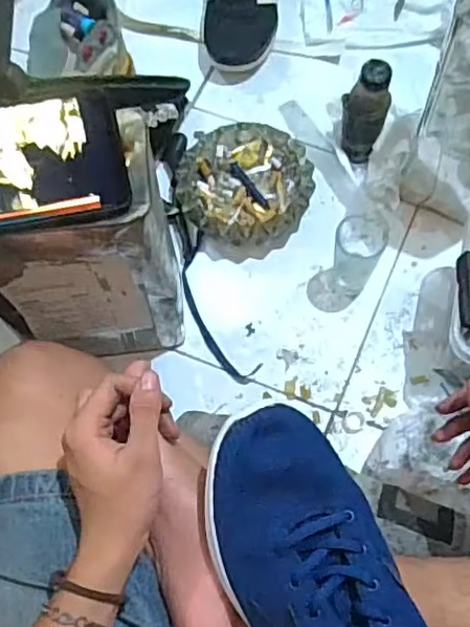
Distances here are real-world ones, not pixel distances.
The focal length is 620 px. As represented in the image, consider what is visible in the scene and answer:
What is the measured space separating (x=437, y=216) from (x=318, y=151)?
15.7cm

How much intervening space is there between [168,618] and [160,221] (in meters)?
0.30

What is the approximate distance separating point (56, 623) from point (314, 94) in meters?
0.65

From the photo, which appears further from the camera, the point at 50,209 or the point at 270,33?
the point at 270,33

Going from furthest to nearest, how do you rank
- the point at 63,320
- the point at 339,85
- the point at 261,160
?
the point at 339,85
the point at 261,160
the point at 63,320

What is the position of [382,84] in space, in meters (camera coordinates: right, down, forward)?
(0.149, -0.227, 0.661)

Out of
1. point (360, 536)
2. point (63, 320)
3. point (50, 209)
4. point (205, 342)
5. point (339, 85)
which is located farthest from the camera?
point (339, 85)

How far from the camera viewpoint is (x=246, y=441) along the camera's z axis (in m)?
0.41

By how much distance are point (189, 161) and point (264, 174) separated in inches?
3.32

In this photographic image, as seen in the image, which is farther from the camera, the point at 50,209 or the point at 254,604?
the point at 50,209

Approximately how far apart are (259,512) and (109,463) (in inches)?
4.11

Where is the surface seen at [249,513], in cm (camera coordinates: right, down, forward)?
(1.0, 13.1, 39.7)

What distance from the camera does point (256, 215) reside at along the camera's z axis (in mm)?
699

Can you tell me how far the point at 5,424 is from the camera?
483mm

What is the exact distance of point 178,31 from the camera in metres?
0.85

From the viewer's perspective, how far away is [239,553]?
39.9 cm

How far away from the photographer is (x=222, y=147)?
28.87 inches

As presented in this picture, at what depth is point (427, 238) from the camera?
707mm

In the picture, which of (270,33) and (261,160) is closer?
(261,160)

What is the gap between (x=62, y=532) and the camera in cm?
43.9

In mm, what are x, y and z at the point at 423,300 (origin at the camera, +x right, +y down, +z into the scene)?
(203, -12, 676)

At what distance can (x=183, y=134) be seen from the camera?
76.5 centimetres

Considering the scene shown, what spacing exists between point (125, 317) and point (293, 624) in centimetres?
33.2
